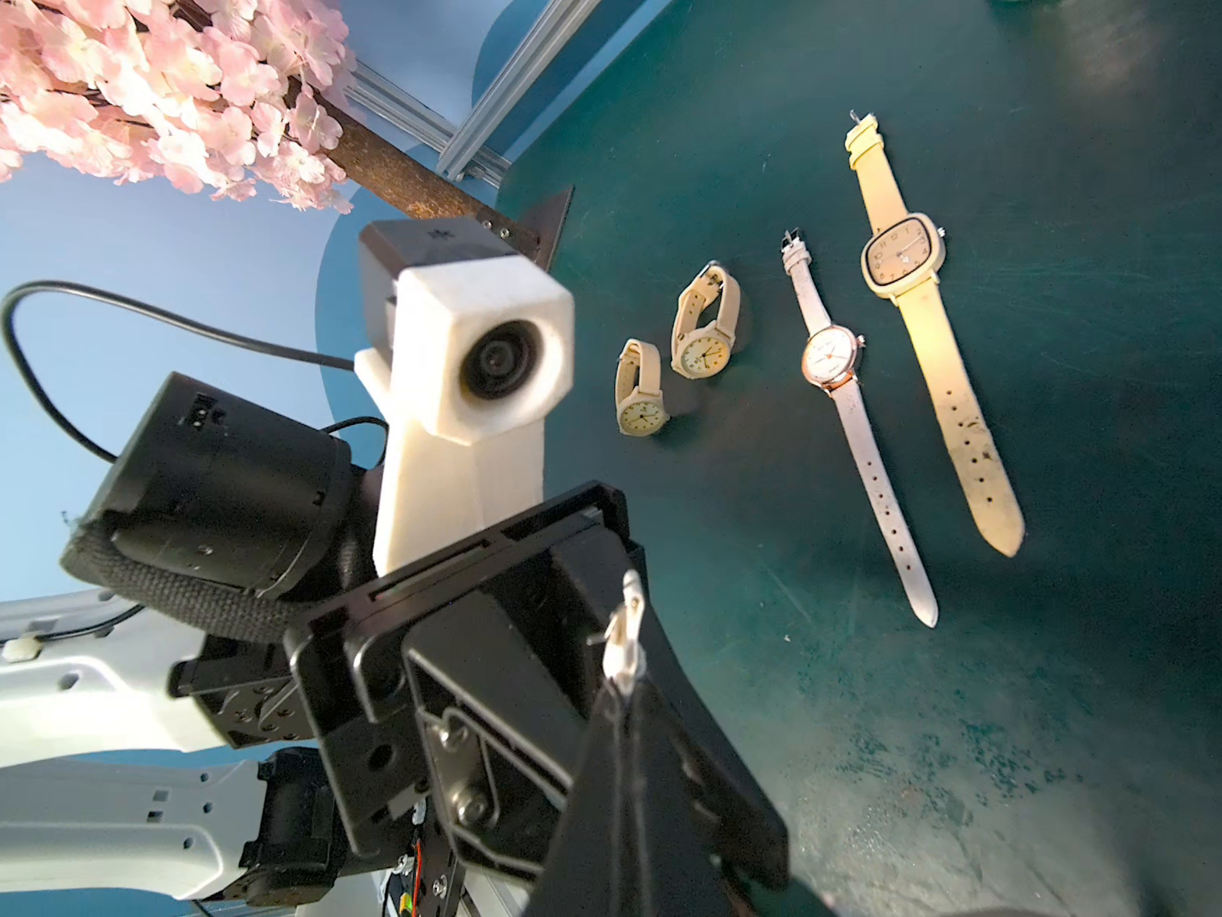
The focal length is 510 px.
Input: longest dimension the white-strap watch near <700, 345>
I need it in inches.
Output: 3.0 inches.
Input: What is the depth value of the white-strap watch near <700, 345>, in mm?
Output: 314 millimeters.
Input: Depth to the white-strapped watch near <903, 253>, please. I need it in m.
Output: 0.247 meters.
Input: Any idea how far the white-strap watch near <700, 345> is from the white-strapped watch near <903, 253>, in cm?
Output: 11.4 centimeters.
